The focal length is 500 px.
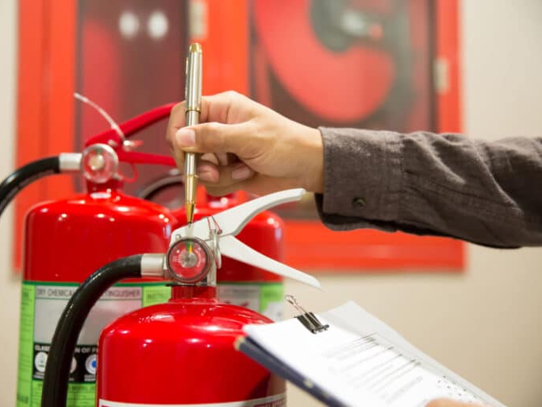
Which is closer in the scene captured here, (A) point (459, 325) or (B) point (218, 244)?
(B) point (218, 244)

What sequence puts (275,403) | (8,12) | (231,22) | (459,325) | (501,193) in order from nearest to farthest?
(275,403), (501,193), (8,12), (231,22), (459,325)

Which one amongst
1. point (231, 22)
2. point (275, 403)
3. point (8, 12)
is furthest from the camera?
point (231, 22)

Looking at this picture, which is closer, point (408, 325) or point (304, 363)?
point (304, 363)

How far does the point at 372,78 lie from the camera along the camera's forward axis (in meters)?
1.32

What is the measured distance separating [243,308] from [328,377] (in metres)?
0.13

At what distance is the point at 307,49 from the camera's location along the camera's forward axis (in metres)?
1.25

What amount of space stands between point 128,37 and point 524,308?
1.34 metres

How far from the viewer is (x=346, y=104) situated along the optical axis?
4.23 ft

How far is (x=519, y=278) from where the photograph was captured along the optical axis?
4.96ft

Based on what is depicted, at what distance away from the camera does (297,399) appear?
671mm

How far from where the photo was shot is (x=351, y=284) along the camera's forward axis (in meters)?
1.24

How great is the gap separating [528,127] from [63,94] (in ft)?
4.43

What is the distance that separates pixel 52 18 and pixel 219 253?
0.82m

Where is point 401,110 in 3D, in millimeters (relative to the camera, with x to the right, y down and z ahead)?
(349, -248, 1348)

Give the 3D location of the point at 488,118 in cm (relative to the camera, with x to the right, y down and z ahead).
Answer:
(64, -25, 148)

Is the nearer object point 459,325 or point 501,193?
point 501,193

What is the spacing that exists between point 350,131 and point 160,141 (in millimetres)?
579

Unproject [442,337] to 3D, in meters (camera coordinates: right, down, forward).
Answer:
(0.47, 0.36, 1.37)

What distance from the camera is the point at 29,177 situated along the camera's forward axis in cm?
58

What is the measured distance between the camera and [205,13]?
1.12m

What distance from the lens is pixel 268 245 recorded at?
2.07 ft

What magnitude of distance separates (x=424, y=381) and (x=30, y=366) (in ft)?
1.19
